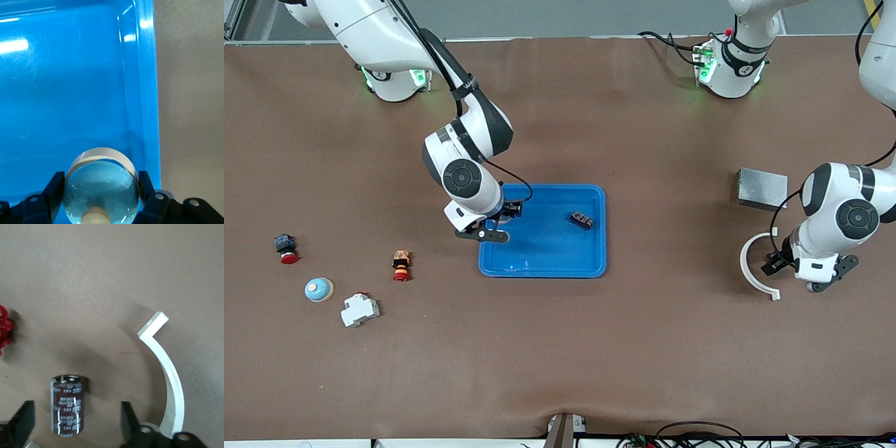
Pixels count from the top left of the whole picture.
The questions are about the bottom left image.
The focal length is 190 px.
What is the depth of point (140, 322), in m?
0.165
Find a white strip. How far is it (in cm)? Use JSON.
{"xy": [170, 376], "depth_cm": 14.7}
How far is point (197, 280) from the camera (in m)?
0.154
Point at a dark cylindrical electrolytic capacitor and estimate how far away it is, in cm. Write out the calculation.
Location: (69, 405)
Opposite edges: (64, 436), (69, 375)
Apparent size = √((69 - 64)² + (436 - 375)²) = 61 px
True size ≈ 5.2 cm
Depth = focal length · true size / apparent size = 190 · 5.2 / 61 = 16.2 cm
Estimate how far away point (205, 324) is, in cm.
15.8
